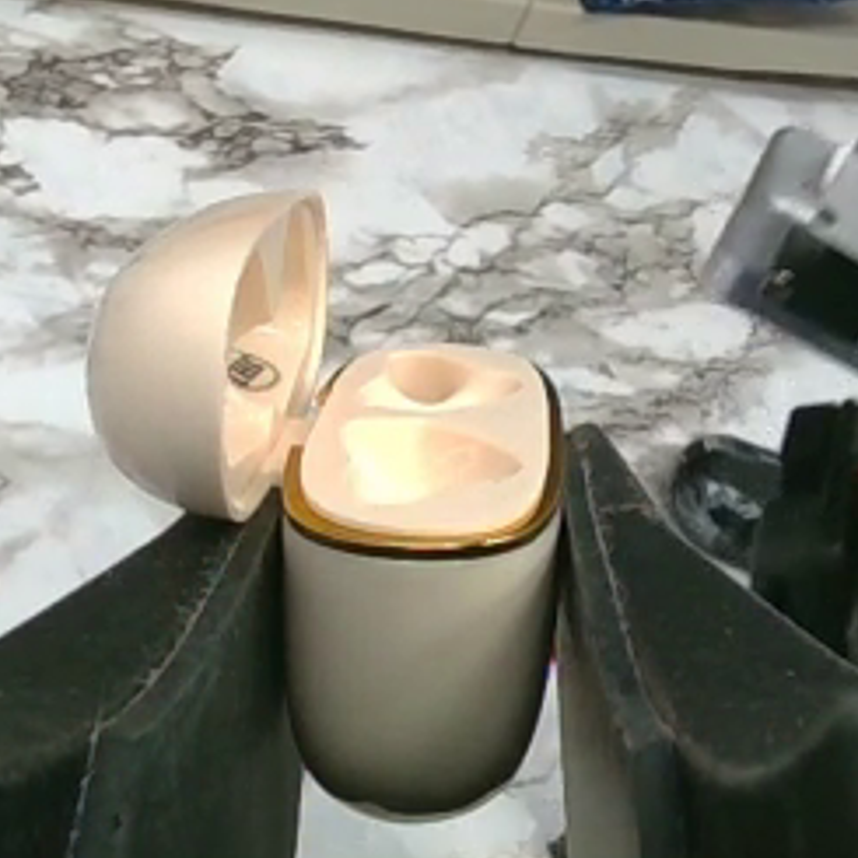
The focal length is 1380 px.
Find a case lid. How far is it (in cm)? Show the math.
Location: (211, 320)
Edges: (208, 208), (208, 513)
Size in the image = 513 - 208 = 305 px
Actual size ≈ 2.5 cm
Distance from the camera = focal length · actual size / size in the image = 1380 · 2.5 / 305 = 11.3 cm
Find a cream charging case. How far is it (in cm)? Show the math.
Location: (421, 467)
Edges: (198, 214), (531, 737)
Size in the image = √((531 - 198)² + (737 - 214)²) = 620 px
Actual size ≈ 5.1 cm
Distance from the camera = focal length · actual size / size in the image = 1380 · 5.1 / 620 = 11.4 cm
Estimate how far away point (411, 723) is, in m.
0.11
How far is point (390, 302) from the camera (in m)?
0.45
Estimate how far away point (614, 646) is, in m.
0.09
